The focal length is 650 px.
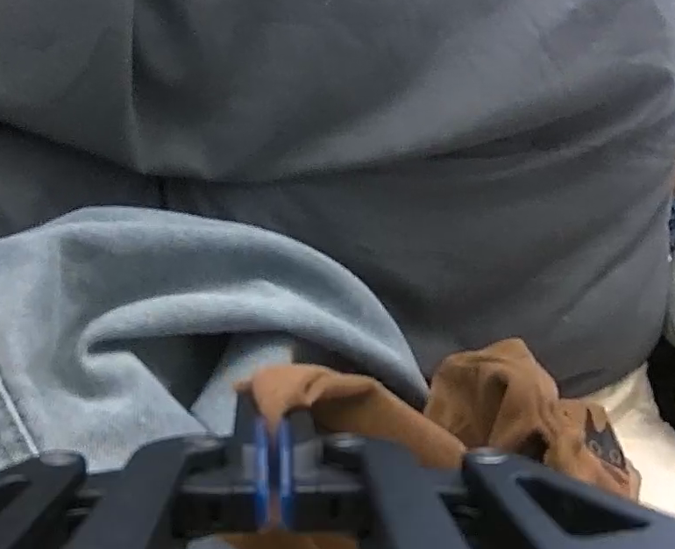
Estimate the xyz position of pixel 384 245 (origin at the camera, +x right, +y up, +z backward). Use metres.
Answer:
(0.027, 0.016, -0.375)

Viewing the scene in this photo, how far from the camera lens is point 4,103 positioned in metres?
0.245

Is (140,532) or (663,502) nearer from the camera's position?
(140,532)

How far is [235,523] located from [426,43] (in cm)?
30.7

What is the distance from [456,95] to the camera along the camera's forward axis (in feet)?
1.179

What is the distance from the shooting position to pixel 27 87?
0.247 meters

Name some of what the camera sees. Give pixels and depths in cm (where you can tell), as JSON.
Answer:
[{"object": "brown sweatshirt", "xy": [498, 410]}, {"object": "grey-blue garment", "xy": [95, 330], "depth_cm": 20.4}]

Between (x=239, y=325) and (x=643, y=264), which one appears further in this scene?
(x=643, y=264)

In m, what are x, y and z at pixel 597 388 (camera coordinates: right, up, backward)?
(0.205, -0.090, -0.479)

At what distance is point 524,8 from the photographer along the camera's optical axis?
0.373 m

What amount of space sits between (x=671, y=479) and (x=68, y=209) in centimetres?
49.3

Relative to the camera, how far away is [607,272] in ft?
1.526

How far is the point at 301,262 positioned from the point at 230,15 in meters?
0.119

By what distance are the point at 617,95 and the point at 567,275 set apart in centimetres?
13.4

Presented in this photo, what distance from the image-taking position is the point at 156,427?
196 millimetres

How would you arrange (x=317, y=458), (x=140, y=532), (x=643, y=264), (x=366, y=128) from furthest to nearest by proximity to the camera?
(x=643, y=264) → (x=366, y=128) → (x=317, y=458) → (x=140, y=532)

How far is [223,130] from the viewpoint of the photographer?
306 mm

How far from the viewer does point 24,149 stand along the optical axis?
261mm
